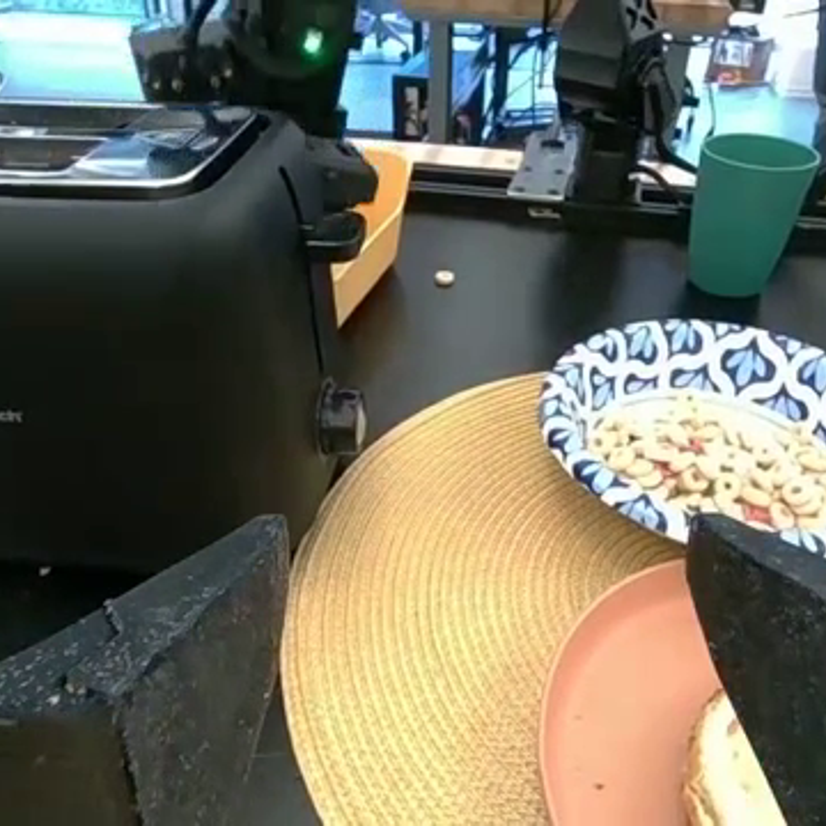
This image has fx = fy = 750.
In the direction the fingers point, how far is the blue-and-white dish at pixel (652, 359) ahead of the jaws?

approximately 32 cm

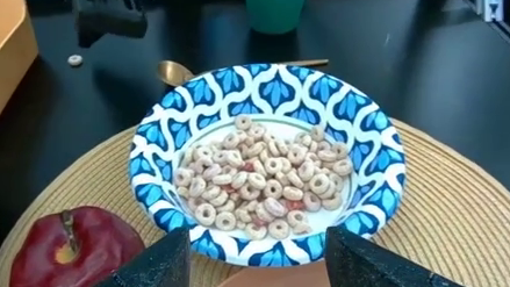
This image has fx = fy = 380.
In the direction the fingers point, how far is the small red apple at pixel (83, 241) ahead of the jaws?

approximately 6 cm

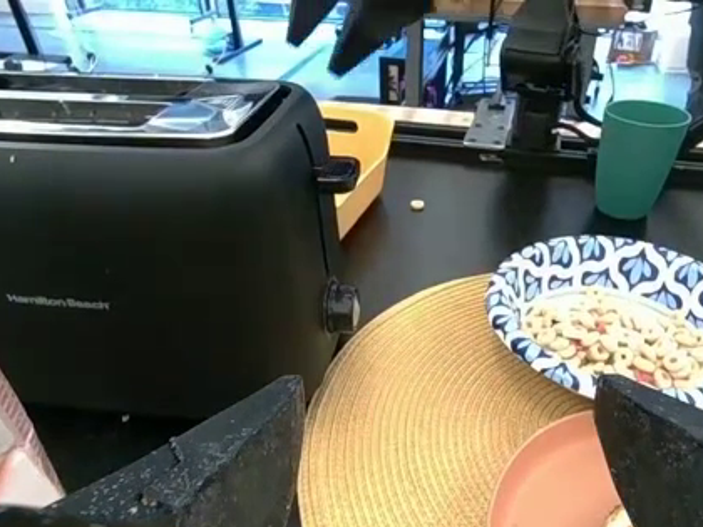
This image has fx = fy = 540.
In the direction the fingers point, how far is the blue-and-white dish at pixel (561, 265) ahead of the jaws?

approximately 32 cm

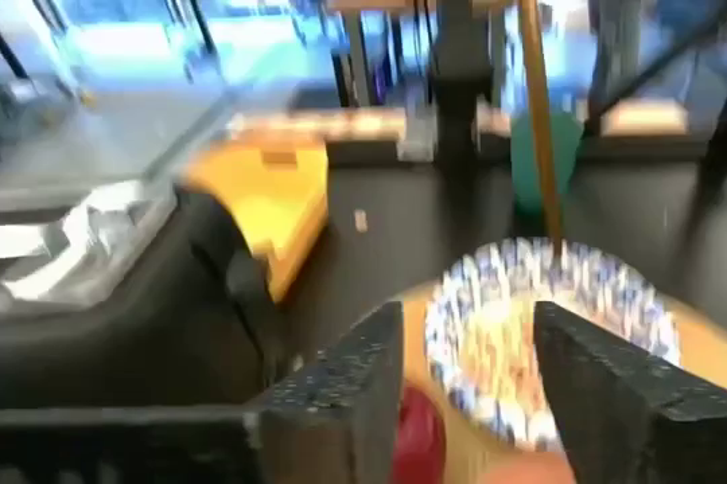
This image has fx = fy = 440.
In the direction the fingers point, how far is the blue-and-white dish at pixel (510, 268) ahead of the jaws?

approximately 26 cm

